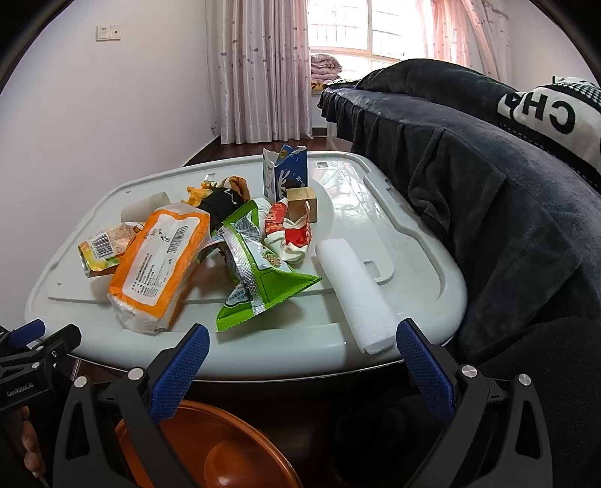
Operator: Based on this photo, what's the distance between the white foam roll at (357, 296) and the point at (403, 128)? Roughly is fine. Write numbers in words.
Robot: Three hundred ten millimetres
Operator: distance from camera to the blue milk carton at (287, 174)? Roughly is fine. Write numbers in words.
Robot: Two hundred seventy-nine millimetres
Operator: What's the camera depth reading for the orange-and-white wrapper at (162, 270)? Roughly is fine. Write numbers in words.
Robot: One hundred seventy-eight millimetres
